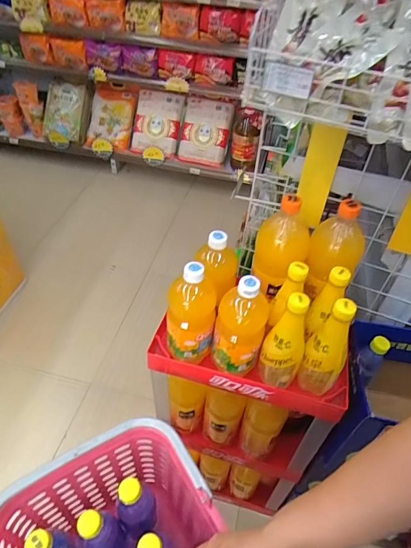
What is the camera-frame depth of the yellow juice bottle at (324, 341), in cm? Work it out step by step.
Edges: (341, 298), (315, 394)
Real span across the view ≈ 15.6 cm
Span in pixels = √((341 − 315)² + (394 − 298)²) = 99 px
Focal length ≈ 380 px
Depth = focal length × real span ÷ span in pixels = 380 × 15.6 ÷ 99 = 59.9 cm
